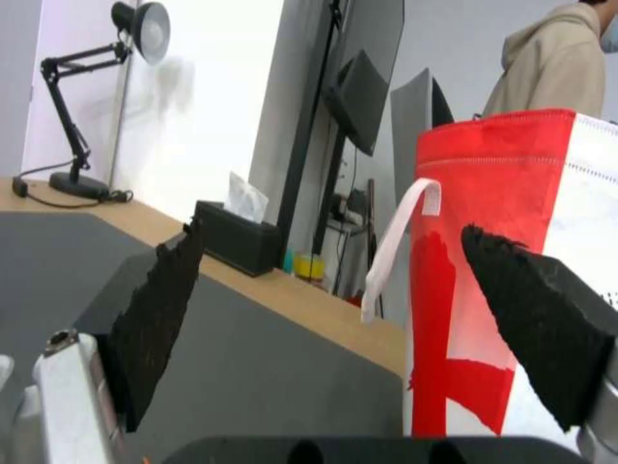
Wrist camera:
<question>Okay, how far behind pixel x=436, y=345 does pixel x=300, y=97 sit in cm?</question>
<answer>89.5</answer>
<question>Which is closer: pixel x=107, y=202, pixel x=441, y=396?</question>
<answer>pixel x=441, y=396</answer>
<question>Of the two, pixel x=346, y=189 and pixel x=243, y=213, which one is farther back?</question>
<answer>pixel x=346, y=189</answer>
